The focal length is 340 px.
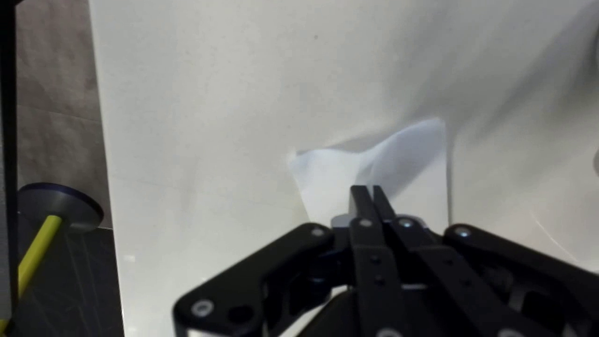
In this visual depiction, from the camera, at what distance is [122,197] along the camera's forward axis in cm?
20.4

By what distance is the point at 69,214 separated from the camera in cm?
166.3

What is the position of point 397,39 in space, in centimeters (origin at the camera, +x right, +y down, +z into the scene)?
(3.7, -5.1, 13.5)

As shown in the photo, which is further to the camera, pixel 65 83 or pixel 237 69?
pixel 65 83

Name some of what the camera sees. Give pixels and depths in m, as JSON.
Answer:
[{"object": "white paper", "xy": [325, 182], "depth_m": 0.194}, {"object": "counter", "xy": [187, 117], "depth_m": 0.162}]

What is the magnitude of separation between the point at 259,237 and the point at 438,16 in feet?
0.56

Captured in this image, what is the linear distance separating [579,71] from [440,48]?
2.50 inches

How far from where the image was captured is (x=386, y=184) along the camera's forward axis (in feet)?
0.63

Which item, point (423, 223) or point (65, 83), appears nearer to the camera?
point (423, 223)

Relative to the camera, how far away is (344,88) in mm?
152

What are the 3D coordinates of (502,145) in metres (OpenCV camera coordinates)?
(0.103, -0.013, 0.177)

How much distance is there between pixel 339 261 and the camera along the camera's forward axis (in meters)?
0.12

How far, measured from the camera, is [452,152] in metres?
0.18

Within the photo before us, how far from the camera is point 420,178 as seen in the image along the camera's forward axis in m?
0.19

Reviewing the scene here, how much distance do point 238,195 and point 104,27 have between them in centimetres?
10.8

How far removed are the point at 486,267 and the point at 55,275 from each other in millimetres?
2832

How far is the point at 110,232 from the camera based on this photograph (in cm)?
190.6
